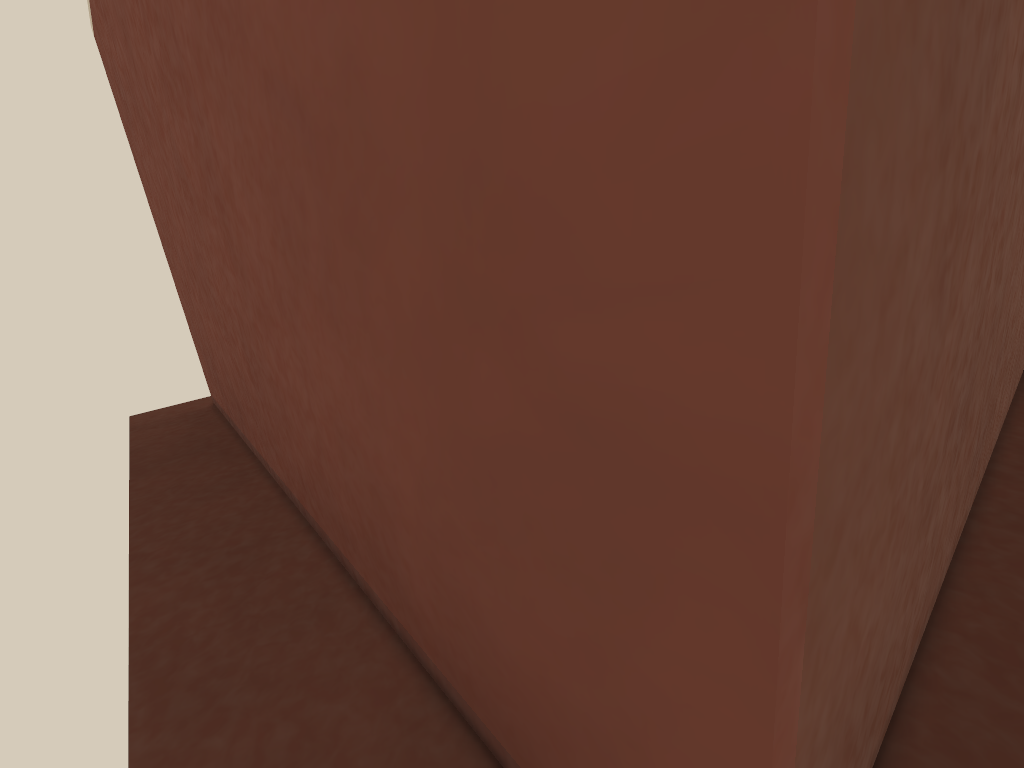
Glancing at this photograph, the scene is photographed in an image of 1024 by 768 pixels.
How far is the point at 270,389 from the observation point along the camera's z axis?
1.452 metres

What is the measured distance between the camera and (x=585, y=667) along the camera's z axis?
48.4 cm

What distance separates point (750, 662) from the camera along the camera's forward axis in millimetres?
319

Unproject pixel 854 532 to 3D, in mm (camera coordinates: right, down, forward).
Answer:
(294, 128, 390)

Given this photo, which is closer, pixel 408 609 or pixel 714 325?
pixel 714 325

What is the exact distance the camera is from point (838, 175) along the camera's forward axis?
9.59 inches

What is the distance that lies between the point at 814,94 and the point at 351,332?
2.219 feet

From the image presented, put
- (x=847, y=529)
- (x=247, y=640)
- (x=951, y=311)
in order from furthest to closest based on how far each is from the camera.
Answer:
(x=247, y=640), (x=951, y=311), (x=847, y=529)

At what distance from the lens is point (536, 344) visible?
40.2cm

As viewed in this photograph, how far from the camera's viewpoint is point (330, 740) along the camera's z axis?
2.752ft

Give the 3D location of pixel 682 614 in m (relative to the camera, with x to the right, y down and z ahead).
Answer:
(0.134, 0.181, 0.356)

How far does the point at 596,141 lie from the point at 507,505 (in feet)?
1.226

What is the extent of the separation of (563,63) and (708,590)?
1.251 feet

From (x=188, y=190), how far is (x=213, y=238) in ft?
0.975

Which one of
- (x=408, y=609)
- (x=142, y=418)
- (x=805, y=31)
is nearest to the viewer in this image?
(x=805, y=31)

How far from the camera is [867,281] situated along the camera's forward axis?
0.306m

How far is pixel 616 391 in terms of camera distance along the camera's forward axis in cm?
34.6

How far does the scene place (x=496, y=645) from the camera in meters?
0.645

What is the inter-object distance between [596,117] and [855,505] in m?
0.368

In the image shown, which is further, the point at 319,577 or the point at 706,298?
the point at 319,577

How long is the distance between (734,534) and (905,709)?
835 millimetres

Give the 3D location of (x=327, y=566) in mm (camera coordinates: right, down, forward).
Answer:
(-543, 538, 1336)

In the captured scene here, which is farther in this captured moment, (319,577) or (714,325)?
(319,577)
